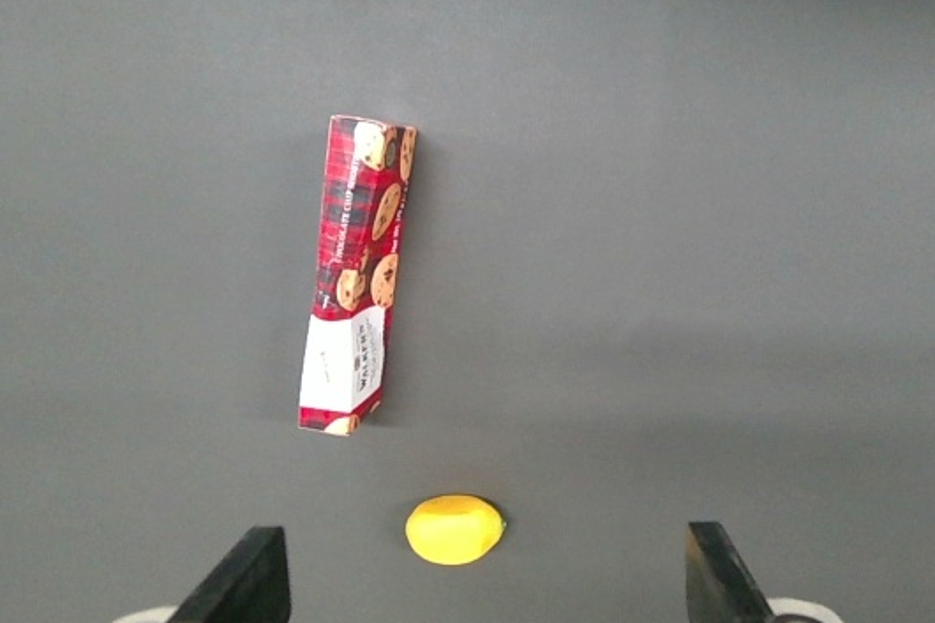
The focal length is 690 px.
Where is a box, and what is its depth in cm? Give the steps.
Position in the image: (369, 165)
Opposite edges: (333, 433), (374, 120)
Apparent size = sqrt((374 - 333)^2 + (433 - 120)^2) = 316 px
Real size ≈ 22.7 cm
Distance from the camera = focal length * real size / apparent size = 690 * 22.7 / 316 = 49.6 cm
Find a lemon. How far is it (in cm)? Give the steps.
Position in the image: (450, 528)
Opposite edges: (406, 529), (503, 529)
Apparent size = 503 - 406 = 97 px
Real size ≈ 8.2 cm
Distance from the camera = focal length * real size / apparent size = 690 * 8.2 / 97 = 58.3 cm
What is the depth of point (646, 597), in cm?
63.1
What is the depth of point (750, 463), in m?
0.604
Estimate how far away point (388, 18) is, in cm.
51.9
